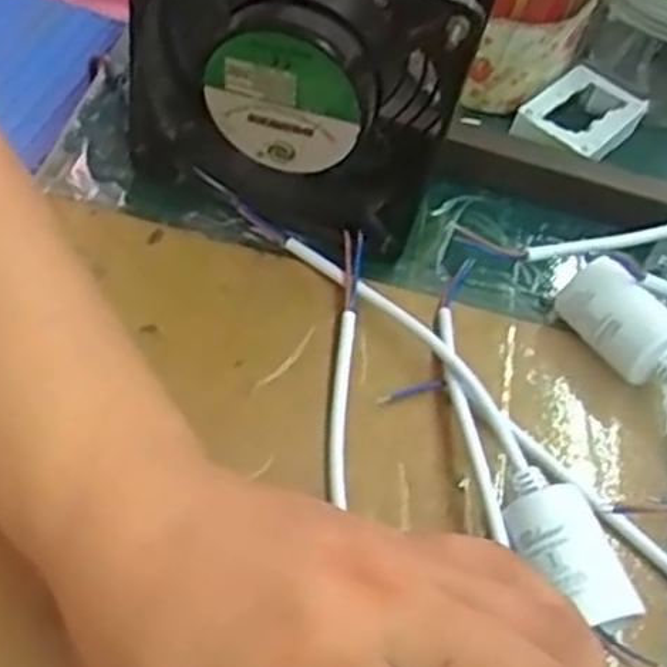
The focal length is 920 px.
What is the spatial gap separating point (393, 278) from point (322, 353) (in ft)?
0.175

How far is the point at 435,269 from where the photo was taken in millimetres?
378

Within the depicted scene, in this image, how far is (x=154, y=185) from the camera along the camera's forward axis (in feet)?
1.261

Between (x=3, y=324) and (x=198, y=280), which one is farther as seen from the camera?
(x=198, y=280)

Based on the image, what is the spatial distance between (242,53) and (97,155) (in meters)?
0.099

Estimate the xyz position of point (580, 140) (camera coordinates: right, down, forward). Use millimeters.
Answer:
(109, -85, 411)

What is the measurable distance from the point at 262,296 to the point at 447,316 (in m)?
0.072

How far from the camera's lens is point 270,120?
1.111ft

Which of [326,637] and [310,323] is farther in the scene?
[310,323]

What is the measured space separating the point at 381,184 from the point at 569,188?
0.289 feet

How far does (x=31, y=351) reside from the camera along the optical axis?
10.06 inches

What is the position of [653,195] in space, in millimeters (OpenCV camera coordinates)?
(134, -58, 392)

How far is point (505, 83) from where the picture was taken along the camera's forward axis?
42.5 centimetres

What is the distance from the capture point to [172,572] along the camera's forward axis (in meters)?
0.210

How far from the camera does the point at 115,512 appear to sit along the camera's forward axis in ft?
0.740

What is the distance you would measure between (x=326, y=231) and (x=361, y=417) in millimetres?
83

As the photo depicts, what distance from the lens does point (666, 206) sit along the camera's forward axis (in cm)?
38.9

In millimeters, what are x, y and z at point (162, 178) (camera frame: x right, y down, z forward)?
(-72, -66, 384)

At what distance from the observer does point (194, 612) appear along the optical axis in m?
0.204

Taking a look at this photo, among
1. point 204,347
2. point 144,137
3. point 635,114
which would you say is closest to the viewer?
point 204,347

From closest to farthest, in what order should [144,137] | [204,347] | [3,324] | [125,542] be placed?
[125,542] → [3,324] → [204,347] → [144,137]

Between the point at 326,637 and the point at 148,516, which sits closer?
the point at 326,637

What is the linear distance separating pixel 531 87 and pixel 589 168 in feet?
0.177
